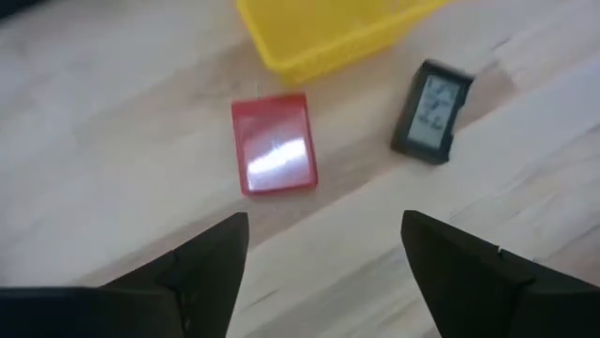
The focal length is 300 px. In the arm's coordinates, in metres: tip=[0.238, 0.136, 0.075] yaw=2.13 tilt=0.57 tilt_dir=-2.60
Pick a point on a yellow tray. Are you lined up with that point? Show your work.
Yellow tray: pixel (313, 34)
Spot straight below the gripper: (316, 231)
Offset right in the picture ≈ -0.001 m
Offset up in the picture ≈ 0.138 m
Picture right, in the arm's axes = (cos(yaw), sin(yaw)) = (cos(2.13), sin(2.13)) = (-0.531, 0.848)
Picture up, in the arm's axes = (-sin(yaw), cos(yaw)) = (-0.848, -0.531)
Move = offset right × picture right + offset up × picture up = -0.001 × (-0.531, 0.848) + 0.138 × (-0.848, -0.531) = (-0.116, -0.074) m
Target = tip + move = (0.238, 0.136) + (-0.116, -0.074) = (0.122, 0.062) m
Distance to move = √((-0.116)² + (-0.074)²) = 0.138 m
Lined up (within 0.02 m)? 0.138 ≥ 0.02, so no
